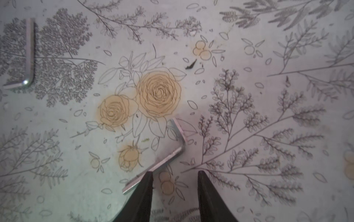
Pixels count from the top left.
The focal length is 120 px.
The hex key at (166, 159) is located 0.6 inches from the end effector's fingertips.
